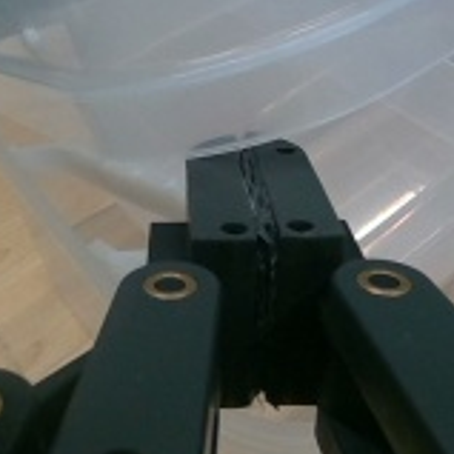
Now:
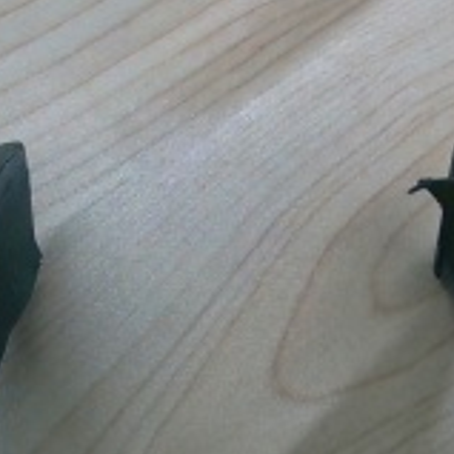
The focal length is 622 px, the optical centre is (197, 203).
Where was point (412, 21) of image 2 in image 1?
out of view
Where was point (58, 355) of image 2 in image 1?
out of view
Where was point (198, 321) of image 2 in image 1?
out of view
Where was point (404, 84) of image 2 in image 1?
out of view
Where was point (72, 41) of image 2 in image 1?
out of view
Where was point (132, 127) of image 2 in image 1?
out of view
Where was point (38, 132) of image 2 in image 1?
out of view
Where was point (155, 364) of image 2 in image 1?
out of view
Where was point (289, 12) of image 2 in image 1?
out of view
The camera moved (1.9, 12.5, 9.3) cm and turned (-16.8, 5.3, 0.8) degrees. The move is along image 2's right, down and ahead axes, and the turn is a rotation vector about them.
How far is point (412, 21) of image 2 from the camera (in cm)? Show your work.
In image 1: out of view, so can't triangulate
Depth ≈ 13.0 cm
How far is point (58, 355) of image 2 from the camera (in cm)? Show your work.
In image 1: out of view, so can't triangulate
Depth ≈ 10.0 cm
